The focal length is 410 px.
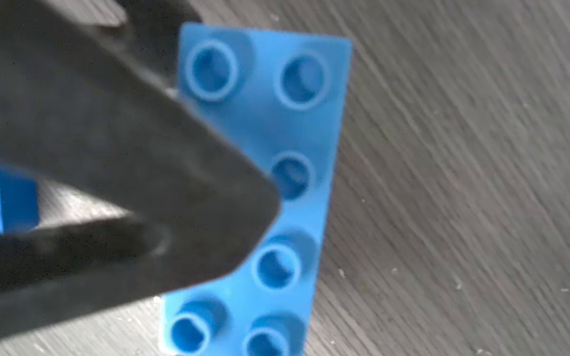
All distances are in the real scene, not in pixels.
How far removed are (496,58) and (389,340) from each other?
0.290ft

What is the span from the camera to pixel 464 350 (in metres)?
0.140

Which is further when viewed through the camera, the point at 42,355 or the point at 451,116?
the point at 42,355

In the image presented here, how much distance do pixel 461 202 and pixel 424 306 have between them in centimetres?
3.4

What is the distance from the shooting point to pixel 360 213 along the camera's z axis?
137 mm

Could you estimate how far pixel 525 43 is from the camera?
0.127 meters

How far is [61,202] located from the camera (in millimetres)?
144

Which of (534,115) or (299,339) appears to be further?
(534,115)

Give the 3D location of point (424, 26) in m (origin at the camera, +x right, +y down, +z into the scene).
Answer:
(0.039, -0.039, 0.128)

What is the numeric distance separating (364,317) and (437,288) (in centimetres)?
2.6

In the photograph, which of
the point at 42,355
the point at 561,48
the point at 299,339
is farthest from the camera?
the point at 42,355

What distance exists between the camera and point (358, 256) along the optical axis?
139mm

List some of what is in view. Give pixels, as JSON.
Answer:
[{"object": "light-blue brick", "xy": [305, 207]}, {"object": "light blue brick", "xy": [279, 127]}]

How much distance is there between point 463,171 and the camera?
0.133 meters

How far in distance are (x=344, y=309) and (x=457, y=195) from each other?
0.050 meters

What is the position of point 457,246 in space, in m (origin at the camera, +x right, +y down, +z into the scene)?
(0.055, 0.021, 0.136)

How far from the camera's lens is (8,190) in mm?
130

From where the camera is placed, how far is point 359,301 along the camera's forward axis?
0.462 feet
